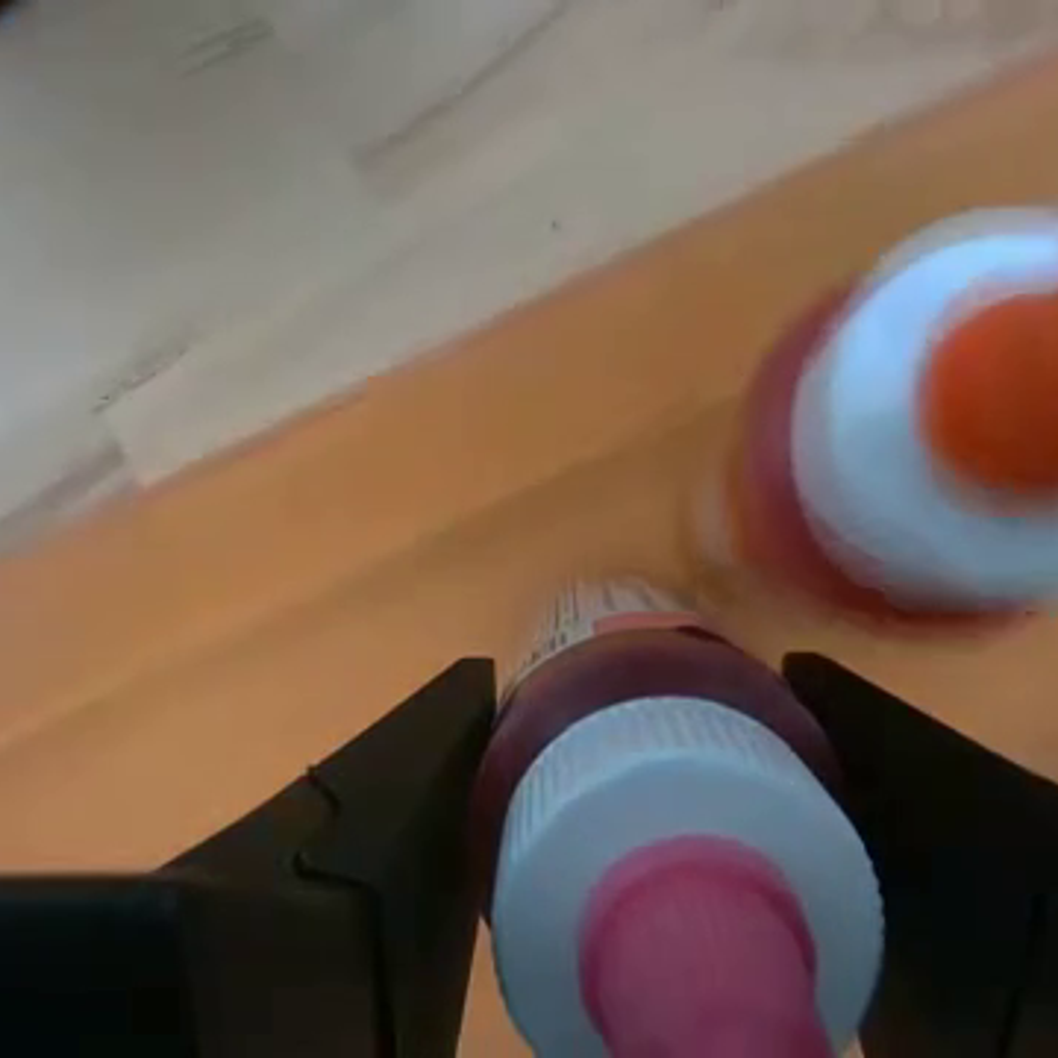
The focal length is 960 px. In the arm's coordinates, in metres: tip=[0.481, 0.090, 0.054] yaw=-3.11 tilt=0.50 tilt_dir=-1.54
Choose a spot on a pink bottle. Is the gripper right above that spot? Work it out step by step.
Pink bottle: at (671, 833)
Going straight down, the gripper lands at: (649, 703)
Gap right in the picture ~ -0.003 m
Gap up in the picture ~ -0.007 m
Picture right, in the arm's axes = (cos(yaw), sin(yaw)) = (cos(-3.11), sin(-3.11)) = (-1.000, -0.032)
Picture up, in the arm's axes = (-sin(yaw), cos(yaw)) = (0.032, -1.000)
Move = gap right * picture right + gap up * picture up = -0.003 * (-1.000, -0.032) + (-0.007) * (0.032, -1.000) = (0.003, 0.007) m
Target = tip + move = (0.481, 0.090) + (0.003, 0.007) = (0.484, 0.097) m
Distance to move = sqrt(0.003**2 + 0.007**2) = 0.008 m
Lined up (within 0.02 m)? 0.008 < 0.02, so yes
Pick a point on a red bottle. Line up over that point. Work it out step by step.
Red bottle: at (974, 427)
Going straight down, the gripper lands at: (649, 703)
Gap right in the picture ~ 0.022 m
Gap up in the picture ~ 0.021 m
Picture right, in the arm's axes = (cos(yaw), sin(yaw)) = (cos(-3.11), sin(-3.11)) = (-1.000, -0.032)
Picture up, in the arm's axes = (-sin(yaw), cos(yaw)) = (0.032, -1.000)
Move = gap right * picture right + gap up * picture up = 0.022 * (-1.000, -0.032) + 0.021 * (0.032, -1.000) = (-0.021, -0.022) m
Target = tip + move = (0.481, 0.090) + (-0.021, -0.022) = (0.460, 0.068) m
Distance to move = sqrt((-0.021)**2 + (-0.022)**2) = 0.030 m
Lined up already (within 0.02 m)? 0.030 >= 0.02, so no
